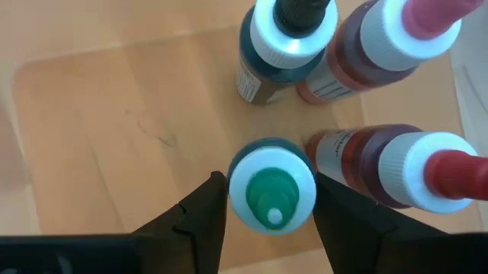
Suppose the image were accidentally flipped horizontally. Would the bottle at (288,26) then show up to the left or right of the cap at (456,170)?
Right.
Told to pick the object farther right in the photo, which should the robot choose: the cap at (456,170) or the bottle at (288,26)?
The cap.
